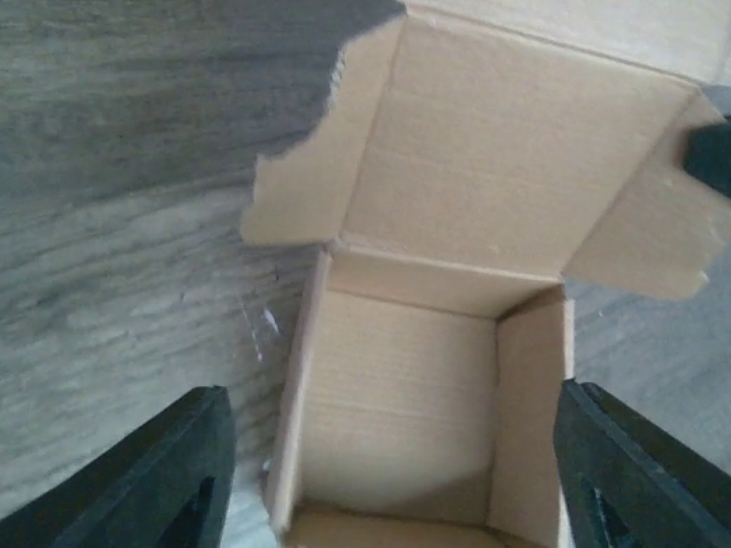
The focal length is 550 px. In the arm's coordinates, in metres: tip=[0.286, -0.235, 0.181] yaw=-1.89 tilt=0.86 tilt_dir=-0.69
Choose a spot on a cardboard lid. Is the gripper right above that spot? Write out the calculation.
Cardboard lid: at (505, 123)
Going straight down, the gripper lands at: (248, 420)
Offset right in the picture ≈ 0.057 m
Offset up in the picture ≈ 0.092 m
Picture right, in the arm's axes = (cos(yaw), sin(yaw)) = (cos(-1.89), sin(-1.89)) = (-0.314, -0.949)
Picture up, in the arm's axes = (-sin(yaw), cos(yaw)) = (0.949, -0.314)
Move = offset right × picture right + offset up × picture up = 0.057 × (-0.314, -0.949) + 0.092 × (0.949, -0.314) = (0.069, -0.083) m
Target = tip + move = (0.286, -0.235) + (0.069, -0.083) = (0.355, -0.318) m
Length of the move = √(0.069² + (-0.083)²) = 0.108 m
Lined up (within 0.02 m)? 0.108 ≥ 0.02, so no
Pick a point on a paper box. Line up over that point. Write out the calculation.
Paper box: at (490, 158)
Going straight down, the gripper lands at: (248, 420)
Offset right in the picture ≈ 0.059 m
Offset up in the picture ≈ 0.085 m
Picture right, in the arm's axes = (cos(yaw), sin(yaw)) = (cos(-1.89), sin(-1.89)) = (-0.314, -0.949)
Picture up, in the arm's axes = (-sin(yaw), cos(yaw)) = (0.949, -0.314)
Move = offset right × picture right + offset up × picture up = 0.059 × (-0.314, -0.949) + 0.085 × (0.949, -0.314) = (0.062, -0.083) m
Target = tip + move = (0.286, -0.235) + (0.062, -0.083) = (0.348, -0.318) m
Length of the move = √(0.062² + (-0.083)²) = 0.104 m
Lined up already (within 0.02 m)? 0.104 ≥ 0.02, so no
